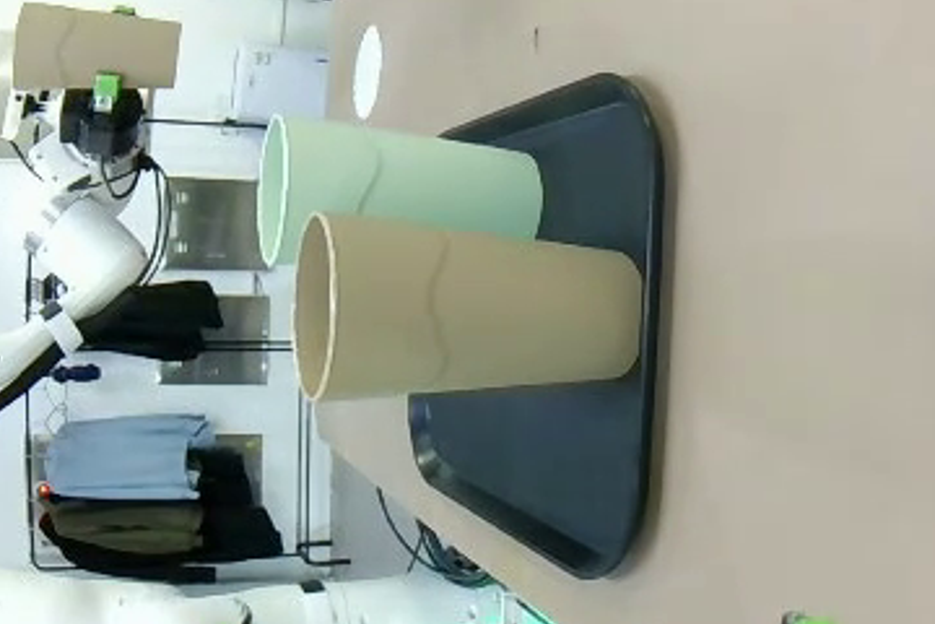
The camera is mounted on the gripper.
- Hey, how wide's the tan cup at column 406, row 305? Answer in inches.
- Probably around 2.8 inches.
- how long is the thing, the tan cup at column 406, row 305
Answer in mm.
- around 167 millimeters
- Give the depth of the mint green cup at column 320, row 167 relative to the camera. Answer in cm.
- It's 48.4 centimeters away.
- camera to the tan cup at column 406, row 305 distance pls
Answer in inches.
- Around 15.4 inches.
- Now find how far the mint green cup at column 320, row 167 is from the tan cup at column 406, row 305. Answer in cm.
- Looks like 13.6 centimeters.
